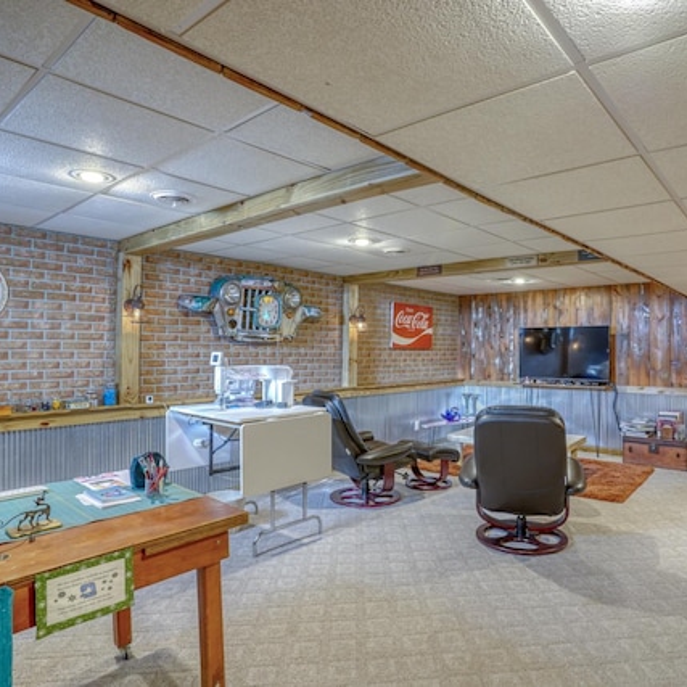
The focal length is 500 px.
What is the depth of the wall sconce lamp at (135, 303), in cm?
421.1
